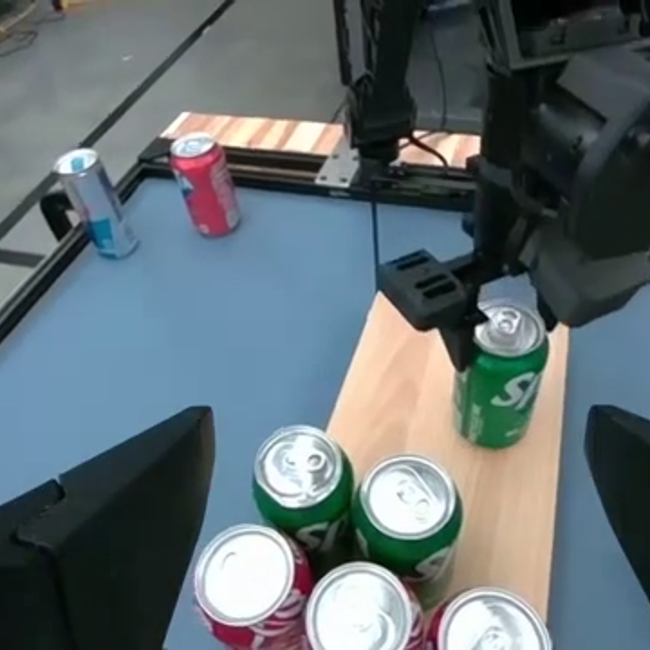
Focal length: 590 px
Input: Turn the image upside down: which of the Sprite can at pixel column 302, row 470 or the slim blue can at pixel column 78, row 168 would now appear higher?
Output: the Sprite can
Input: If the slim blue can at pixel column 78, row 168 shifted slightly left in the frame, would the horizontal distance between the slim blue can at pixel column 78, row 168 and the Sprite can at pixel column 302, row 470 shrink?
Output: no
Input: Would the slim blue can at pixel column 78, row 168 lead if the slim blue can at pixel column 78, row 168 and the Sprite can at pixel column 302, row 470 got reeled in toward the camera together?
Output: no
Input: For which would a laser rangefinder at the camera measure a longer light flight time: the slim blue can at pixel column 78, row 168 or the Sprite can at pixel column 302, row 470?
Output: the slim blue can
Input: If the red can at pixel column 199, row 163 should be pushed toward the slim blue can at pixel column 78, row 168, do the fingers go on its left or right side in the camera image?
Output: right
Input: In the camera's image, would moving the green can at pixel column 495, row 387 straight to the right head it toward the Sprite can at pixel column 302, row 470?
Output: no
